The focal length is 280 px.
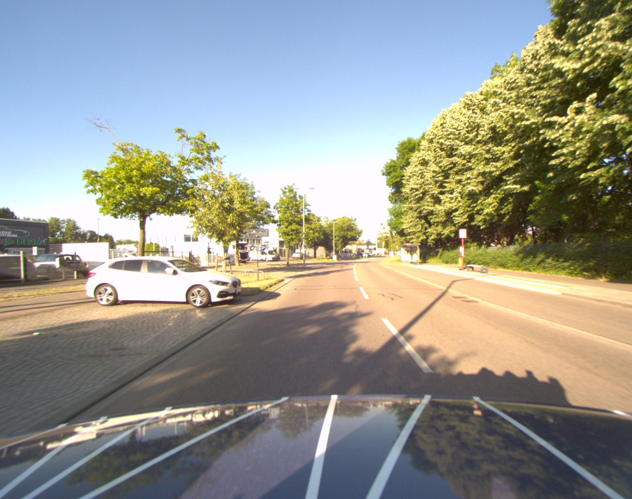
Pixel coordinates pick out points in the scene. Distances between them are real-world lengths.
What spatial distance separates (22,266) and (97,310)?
860 cm

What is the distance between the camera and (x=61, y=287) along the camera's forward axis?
1370 cm

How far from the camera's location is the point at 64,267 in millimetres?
15552

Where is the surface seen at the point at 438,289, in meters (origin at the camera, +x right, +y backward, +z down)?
(5.73, -12.34, 1.84)

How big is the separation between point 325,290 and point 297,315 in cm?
496

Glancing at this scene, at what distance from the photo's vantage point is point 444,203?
27808 millimetres

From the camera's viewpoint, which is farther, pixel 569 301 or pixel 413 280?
pixel 413 280

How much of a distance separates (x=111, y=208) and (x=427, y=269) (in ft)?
71.0

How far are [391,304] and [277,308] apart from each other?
369 cm

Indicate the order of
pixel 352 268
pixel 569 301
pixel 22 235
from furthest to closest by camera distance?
pixel 22 235 > pixel 352 268 > pixel 569 301

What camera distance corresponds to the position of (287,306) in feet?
29.6

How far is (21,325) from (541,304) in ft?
45.0

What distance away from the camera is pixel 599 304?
23.9 feet

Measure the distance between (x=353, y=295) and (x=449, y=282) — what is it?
266 inches

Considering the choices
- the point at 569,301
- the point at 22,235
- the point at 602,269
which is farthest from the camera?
the point at 22,235

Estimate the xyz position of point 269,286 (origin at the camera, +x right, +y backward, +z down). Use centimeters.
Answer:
(-219, -1372, 184)

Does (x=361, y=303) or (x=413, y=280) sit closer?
(x=361, y=303)

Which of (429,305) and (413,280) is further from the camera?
(413,280)

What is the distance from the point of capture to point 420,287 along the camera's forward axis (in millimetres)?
12919

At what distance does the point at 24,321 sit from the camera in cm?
721

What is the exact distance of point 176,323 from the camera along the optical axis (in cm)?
693

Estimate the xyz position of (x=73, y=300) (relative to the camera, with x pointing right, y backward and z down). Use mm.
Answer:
(-8428, -10268, 1795)

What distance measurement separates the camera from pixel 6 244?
54.5 metres
